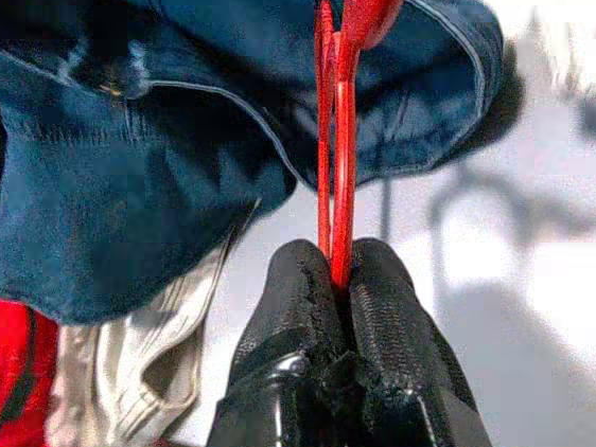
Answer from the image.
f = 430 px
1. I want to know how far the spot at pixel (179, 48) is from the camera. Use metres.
0.258 m
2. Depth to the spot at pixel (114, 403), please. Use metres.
0.296 m
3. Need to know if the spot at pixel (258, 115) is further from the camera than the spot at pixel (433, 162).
yes
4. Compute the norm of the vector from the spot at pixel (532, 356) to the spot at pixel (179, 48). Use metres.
0.242 m
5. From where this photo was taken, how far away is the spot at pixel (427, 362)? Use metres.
0.060 m
